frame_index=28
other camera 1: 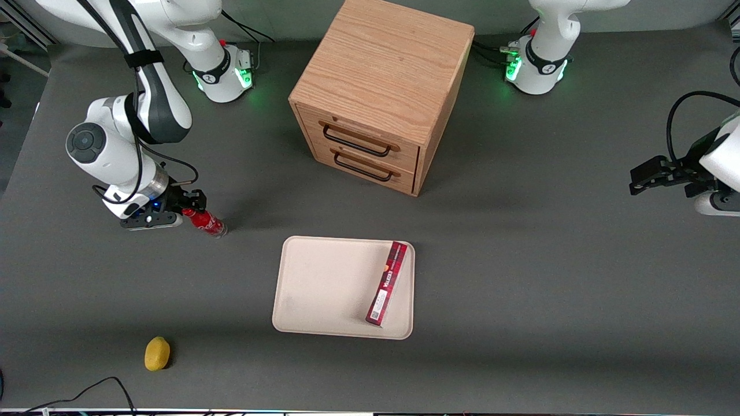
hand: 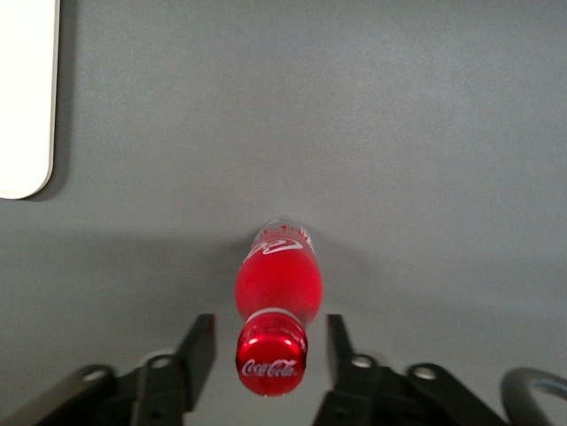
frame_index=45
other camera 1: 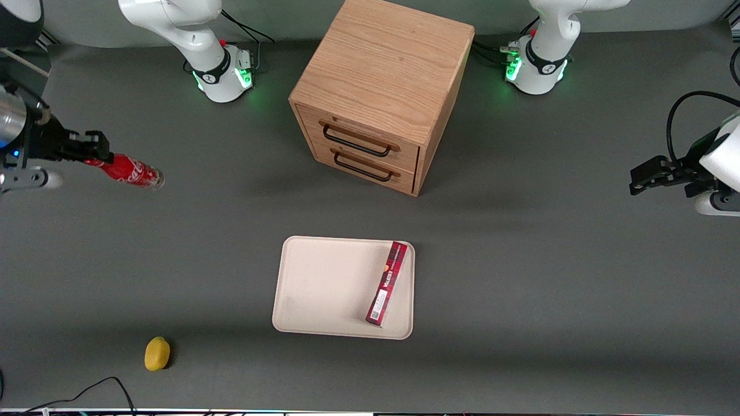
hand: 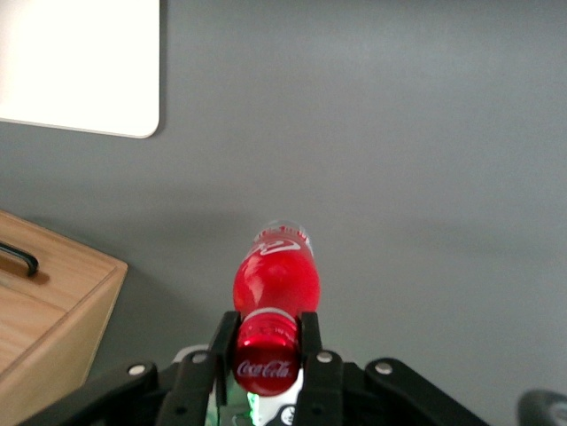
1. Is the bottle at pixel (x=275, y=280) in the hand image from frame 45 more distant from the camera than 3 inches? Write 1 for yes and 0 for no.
1
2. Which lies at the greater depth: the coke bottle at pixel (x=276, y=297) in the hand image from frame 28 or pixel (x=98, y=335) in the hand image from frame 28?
Pixel (x=98, y=335) in the hand image from frame 28
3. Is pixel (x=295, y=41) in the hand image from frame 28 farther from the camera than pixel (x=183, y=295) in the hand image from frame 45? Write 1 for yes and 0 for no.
0
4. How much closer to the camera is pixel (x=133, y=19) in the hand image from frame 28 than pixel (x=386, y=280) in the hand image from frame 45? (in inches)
15.9 inches
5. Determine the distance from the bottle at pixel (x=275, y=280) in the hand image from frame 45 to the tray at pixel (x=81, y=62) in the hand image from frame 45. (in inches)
21.6 inches
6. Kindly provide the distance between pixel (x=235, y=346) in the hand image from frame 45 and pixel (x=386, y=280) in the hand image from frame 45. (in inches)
23.5 inches
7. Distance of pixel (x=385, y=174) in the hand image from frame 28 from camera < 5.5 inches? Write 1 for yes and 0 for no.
0
